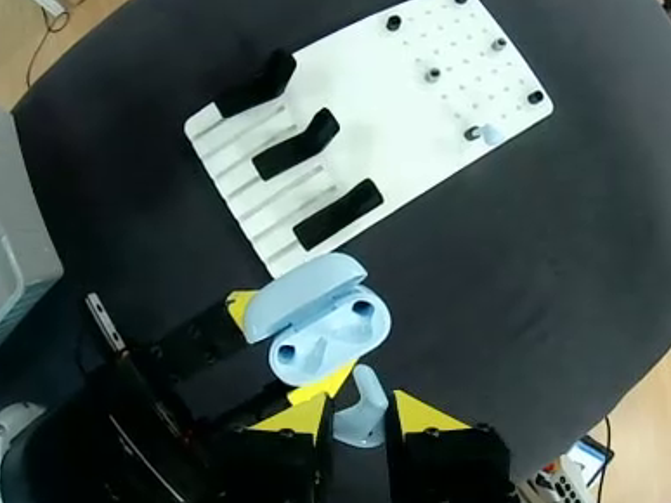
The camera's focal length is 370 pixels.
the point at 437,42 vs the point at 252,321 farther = point at 437,42
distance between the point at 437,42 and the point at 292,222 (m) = 0.203
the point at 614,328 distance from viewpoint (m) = 0.301
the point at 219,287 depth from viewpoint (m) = 0.292
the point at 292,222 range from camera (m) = 0.283
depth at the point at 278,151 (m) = 0.259
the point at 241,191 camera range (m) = 0.281
